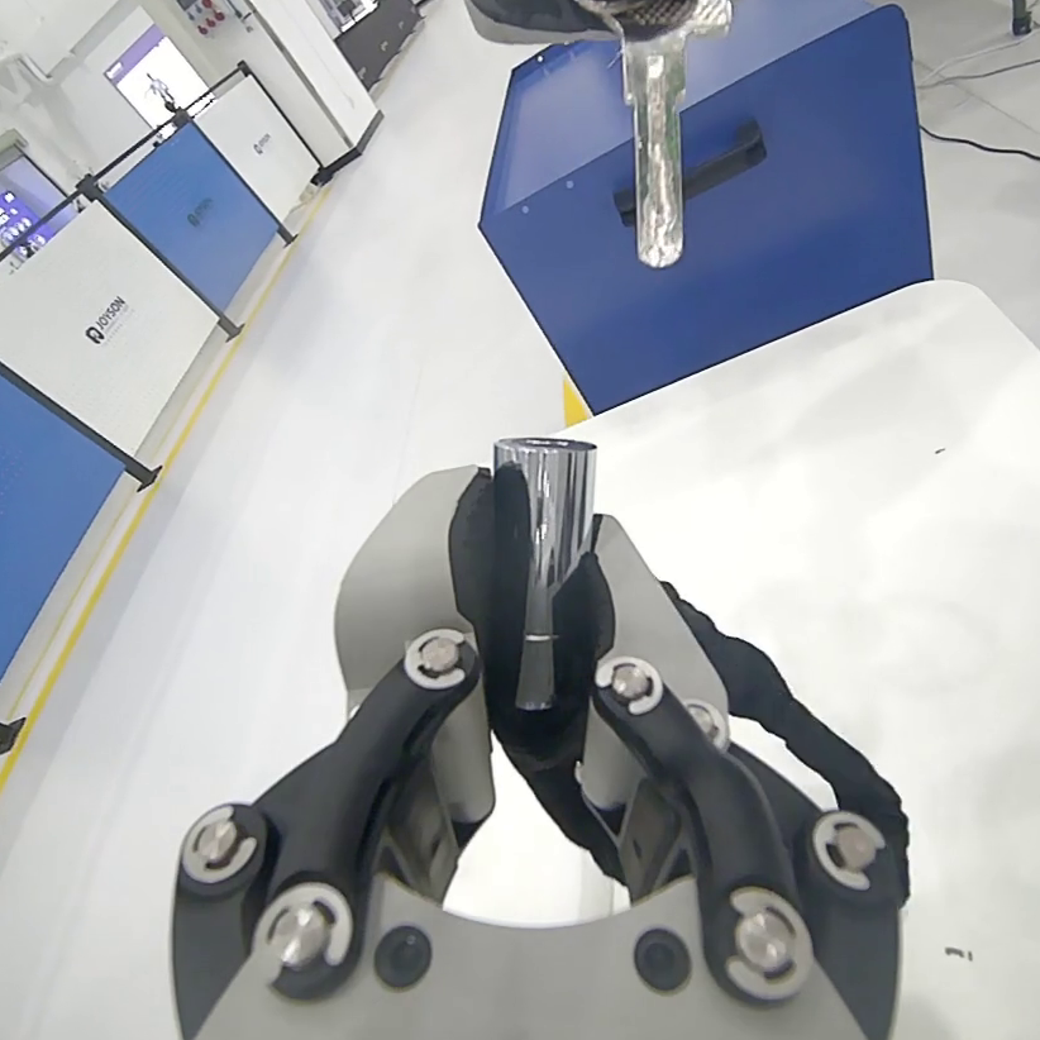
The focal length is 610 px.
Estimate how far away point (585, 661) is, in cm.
10.6
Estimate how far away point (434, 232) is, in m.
3.273
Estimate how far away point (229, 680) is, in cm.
179.0
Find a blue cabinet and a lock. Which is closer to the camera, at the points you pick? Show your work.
Blue cabinet: pixel (725, 234), depth ≈ 59.7 cm
Lock: pixel (547, 535), depth ≈ 10.4 cm
Depths: 10.4 < 59.7
Answer: lock
